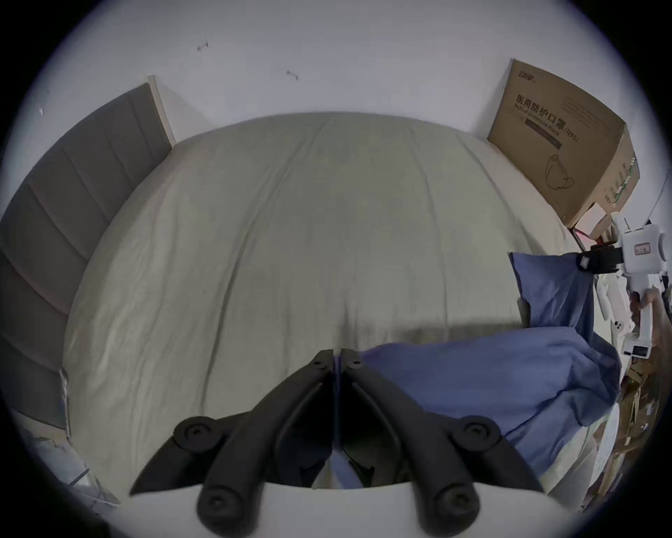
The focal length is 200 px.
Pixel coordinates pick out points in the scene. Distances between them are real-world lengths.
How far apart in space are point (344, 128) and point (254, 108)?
1.390 feet

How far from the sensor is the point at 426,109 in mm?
597

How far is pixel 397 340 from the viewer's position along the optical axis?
196mm

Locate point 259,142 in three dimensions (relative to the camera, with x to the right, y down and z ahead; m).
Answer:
(-0.211, -0.353, 0.452)

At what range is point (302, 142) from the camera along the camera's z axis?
437mm

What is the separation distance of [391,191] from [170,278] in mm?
384

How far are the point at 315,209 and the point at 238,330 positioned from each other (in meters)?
0.20

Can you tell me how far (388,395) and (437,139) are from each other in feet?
2.36

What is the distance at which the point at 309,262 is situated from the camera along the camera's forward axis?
24.4cm

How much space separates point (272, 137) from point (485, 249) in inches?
22.73

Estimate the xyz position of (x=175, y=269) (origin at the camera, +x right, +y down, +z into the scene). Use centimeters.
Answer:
(-24.0, -0.1, 23.5)

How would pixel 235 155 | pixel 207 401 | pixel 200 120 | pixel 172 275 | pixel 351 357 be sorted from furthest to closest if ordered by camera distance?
pixel 200 120
pixel 235 155
pixel 172 275
pixel 207 401
pixel 351 357

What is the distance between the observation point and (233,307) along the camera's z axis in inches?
8.30

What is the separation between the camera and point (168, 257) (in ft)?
0.81

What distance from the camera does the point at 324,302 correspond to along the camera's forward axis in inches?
8.54

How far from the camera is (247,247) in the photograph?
25.6cm

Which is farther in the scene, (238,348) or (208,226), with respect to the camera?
(208,226)

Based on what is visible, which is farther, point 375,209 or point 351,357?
point 375,209

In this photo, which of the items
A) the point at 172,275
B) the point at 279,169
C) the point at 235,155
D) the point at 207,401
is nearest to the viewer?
the point at 207,401

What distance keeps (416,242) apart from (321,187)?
183 millimetres

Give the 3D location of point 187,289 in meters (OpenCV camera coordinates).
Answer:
(-0.201, 0.026, 0.219)

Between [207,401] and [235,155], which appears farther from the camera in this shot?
[235,155]

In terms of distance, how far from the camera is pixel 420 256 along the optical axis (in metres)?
0.25
